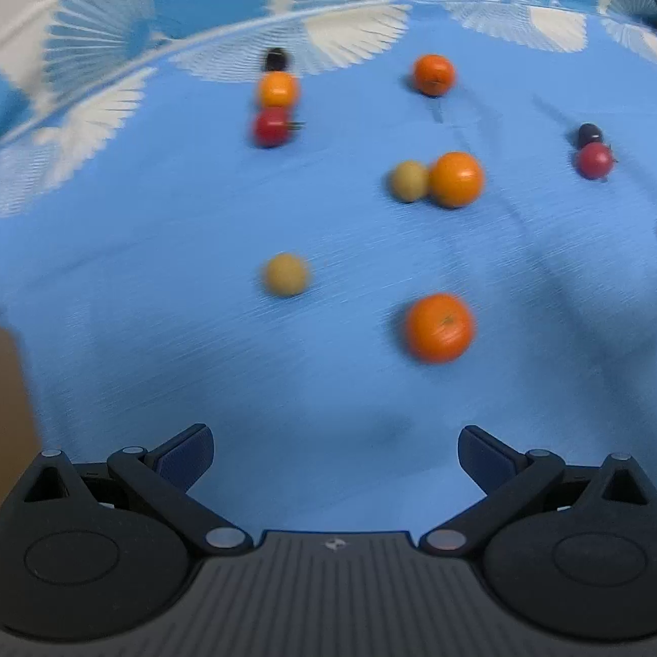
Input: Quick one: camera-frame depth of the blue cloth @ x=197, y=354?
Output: Approx. 21.2 cm.
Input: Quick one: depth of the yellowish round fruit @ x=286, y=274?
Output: Approx. 20.7 cm.
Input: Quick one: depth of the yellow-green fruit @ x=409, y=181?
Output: Approx. 22.5 cm.
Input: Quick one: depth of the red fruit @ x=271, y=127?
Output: Approx. 23.9 cm.
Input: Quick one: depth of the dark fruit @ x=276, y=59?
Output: Approx. 27.4 cm.
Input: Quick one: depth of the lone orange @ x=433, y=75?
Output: Approx. 24.5 cm.
